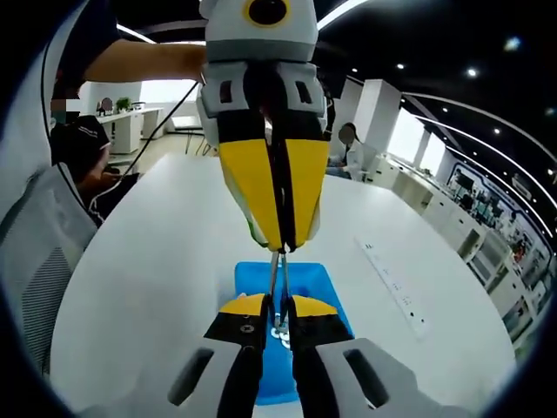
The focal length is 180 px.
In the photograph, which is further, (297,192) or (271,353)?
(271,353)

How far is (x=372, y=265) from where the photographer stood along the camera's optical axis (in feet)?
1.17

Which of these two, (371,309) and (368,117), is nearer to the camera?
(371,309)

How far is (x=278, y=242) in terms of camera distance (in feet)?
0.22

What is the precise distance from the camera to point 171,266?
9.33 inches

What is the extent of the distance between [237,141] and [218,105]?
28mm

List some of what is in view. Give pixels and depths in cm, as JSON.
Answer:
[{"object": "washers", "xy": [280, 333], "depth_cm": 19.1}, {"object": "container", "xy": [312, 288], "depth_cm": 25.2}]

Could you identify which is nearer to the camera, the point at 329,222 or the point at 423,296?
the point at 423,296

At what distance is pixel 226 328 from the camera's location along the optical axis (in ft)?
0.22

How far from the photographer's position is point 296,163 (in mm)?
76

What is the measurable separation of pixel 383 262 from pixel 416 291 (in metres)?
0.11

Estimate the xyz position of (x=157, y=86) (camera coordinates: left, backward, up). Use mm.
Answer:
(2819, -2780, 2911)

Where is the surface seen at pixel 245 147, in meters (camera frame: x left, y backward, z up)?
(0.014, -0.073, 0.027)

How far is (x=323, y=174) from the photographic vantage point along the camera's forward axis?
77mm

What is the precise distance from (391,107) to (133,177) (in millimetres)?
4632

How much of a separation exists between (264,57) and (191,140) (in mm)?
3895

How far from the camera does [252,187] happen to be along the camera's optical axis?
71 mm

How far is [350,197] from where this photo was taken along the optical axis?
2.162 feet
